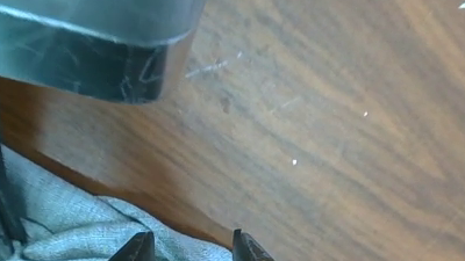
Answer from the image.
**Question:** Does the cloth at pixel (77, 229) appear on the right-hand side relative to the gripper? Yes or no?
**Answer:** No.

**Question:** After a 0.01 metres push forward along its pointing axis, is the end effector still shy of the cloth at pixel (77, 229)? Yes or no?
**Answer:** Yes.

